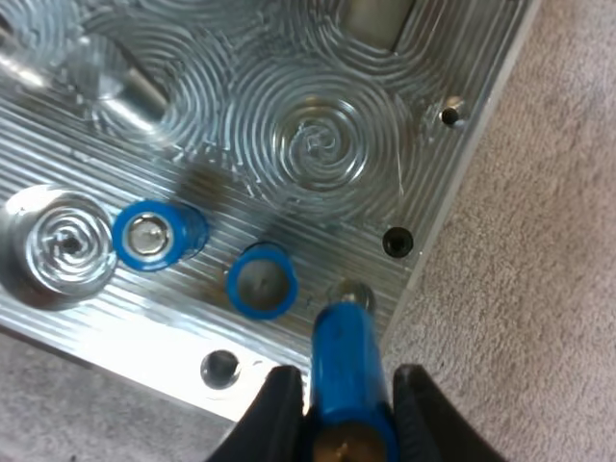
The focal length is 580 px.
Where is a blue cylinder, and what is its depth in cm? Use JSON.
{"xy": [155, 233], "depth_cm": 14.7}
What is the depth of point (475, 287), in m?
0.25
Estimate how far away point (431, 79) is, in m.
0.19
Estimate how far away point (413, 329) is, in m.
0.25
